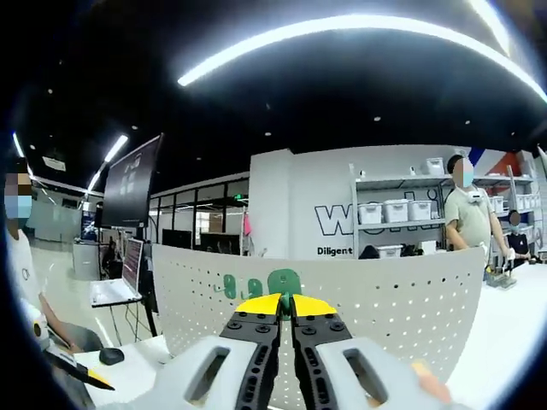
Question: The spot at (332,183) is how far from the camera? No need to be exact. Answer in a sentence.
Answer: The distance from the camera to the spot at (332,183) is 2.8 meters.

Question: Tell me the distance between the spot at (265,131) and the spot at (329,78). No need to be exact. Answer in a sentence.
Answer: Measured point to point, the spot at (265,131) and the spot at (329,78) are 1.3 meters apart.

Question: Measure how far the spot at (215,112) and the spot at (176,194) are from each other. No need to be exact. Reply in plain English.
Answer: Straight-line distance, the spot at (215,112) to the spot at (176,194): 3.8 meters.

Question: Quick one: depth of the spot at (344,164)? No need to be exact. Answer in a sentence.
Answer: The camera is separated from the spot at (344,164) by 2.8 meters.

